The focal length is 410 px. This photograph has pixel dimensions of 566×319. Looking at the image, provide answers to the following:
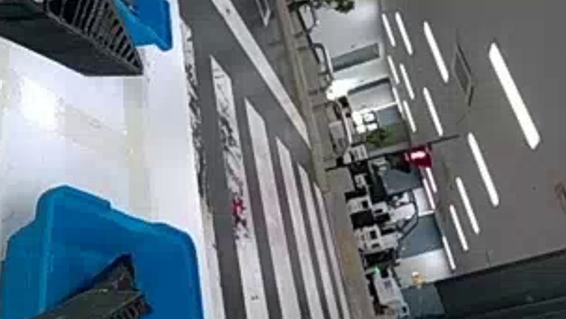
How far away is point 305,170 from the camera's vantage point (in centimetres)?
621.6

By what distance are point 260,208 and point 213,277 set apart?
1258 mm

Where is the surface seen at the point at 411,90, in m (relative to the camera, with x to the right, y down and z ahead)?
(2.476, -1.325, 7.838)

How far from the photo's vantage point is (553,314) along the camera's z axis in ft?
4.517

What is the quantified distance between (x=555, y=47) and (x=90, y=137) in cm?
382.5

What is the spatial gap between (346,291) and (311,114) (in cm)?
321.7

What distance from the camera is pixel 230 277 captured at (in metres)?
2.572

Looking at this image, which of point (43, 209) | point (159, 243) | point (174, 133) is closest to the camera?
point (43, 209)

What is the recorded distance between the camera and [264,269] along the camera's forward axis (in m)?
3.213

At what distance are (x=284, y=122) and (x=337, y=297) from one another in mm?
2588

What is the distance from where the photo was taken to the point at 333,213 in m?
7.426

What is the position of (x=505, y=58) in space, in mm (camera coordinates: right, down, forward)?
(2392, -1086, 4373)

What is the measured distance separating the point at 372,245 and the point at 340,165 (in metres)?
2.627

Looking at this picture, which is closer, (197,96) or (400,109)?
(197,96)

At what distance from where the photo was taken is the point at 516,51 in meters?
4.054

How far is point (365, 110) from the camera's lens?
26.594 feet

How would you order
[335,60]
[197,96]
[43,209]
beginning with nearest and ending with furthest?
[43,209], [197,96], [335,60]

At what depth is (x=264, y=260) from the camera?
3.274 meters

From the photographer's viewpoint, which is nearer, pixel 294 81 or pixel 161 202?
pixel 161 202

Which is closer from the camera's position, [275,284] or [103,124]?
[103,124]

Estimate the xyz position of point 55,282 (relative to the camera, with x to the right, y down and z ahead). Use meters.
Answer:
(-0.229, 0.124, 0.402)

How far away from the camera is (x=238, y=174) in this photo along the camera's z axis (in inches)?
130.09

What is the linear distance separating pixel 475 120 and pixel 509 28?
2.131 meters
